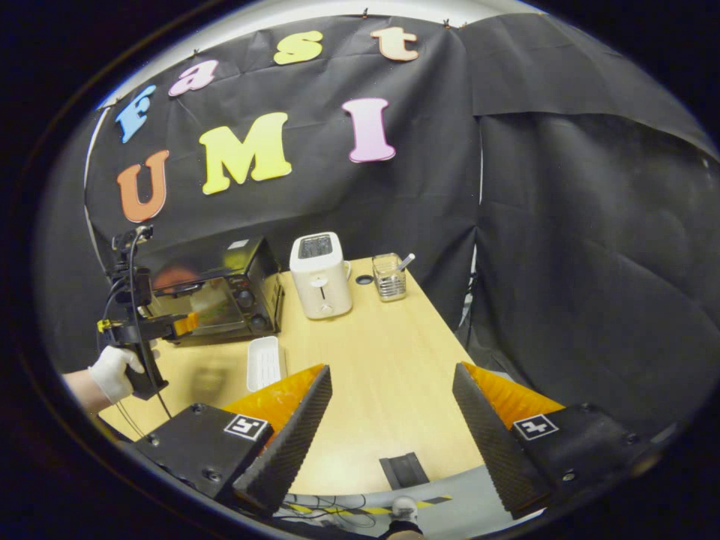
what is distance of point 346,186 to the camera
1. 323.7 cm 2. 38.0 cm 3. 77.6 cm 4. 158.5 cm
3
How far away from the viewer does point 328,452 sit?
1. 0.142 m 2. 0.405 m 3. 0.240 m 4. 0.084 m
3
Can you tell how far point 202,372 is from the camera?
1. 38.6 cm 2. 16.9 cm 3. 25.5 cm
1
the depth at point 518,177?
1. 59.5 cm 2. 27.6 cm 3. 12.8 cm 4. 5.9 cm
1
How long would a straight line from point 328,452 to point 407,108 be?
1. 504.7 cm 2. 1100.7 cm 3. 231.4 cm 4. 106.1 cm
4
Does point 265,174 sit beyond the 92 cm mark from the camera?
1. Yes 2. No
2
